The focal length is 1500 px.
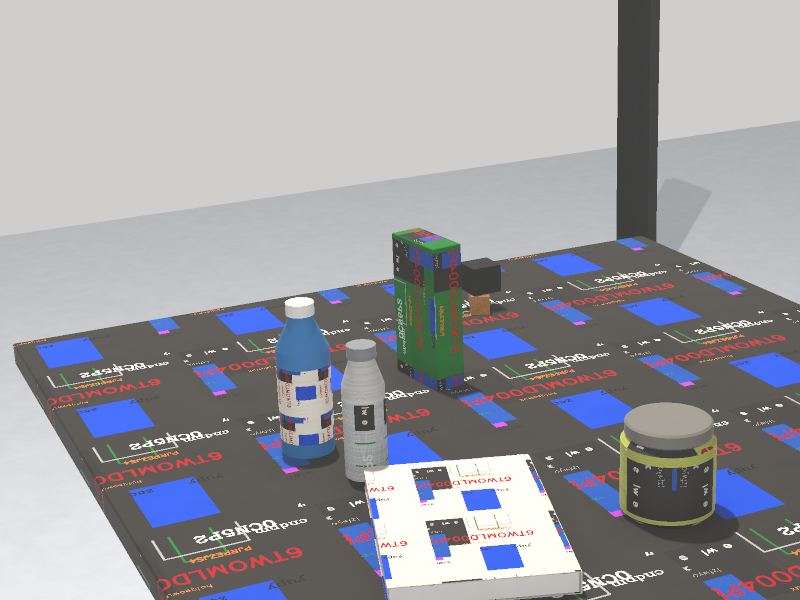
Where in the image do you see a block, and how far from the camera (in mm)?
(481, 276), 1971 mm

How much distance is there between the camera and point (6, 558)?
130.13 inches

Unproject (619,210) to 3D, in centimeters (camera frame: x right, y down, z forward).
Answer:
(72.5, -29.5, 496.2)

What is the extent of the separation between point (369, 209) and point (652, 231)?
4.918 feet

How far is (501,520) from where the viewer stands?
1373 mm

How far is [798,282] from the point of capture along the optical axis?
16.116ft

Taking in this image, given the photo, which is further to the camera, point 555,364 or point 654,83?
point 654,83

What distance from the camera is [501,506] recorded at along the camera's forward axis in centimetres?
140.0

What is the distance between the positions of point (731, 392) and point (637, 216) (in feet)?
10.549

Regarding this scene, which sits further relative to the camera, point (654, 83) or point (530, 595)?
point (654, 83)

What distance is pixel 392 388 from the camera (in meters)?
1.748

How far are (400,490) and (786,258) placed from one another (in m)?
3.967

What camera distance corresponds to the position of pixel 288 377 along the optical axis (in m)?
1.545

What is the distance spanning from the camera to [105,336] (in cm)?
196.0

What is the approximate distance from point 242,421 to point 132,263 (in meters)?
3.832

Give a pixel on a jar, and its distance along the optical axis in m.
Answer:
(668, 465), 1.364 m

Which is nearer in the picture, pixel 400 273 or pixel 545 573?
pixel 545 573

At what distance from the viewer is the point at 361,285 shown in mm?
2123

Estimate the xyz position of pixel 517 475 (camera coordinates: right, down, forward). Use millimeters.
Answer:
(114, 171, 1462)
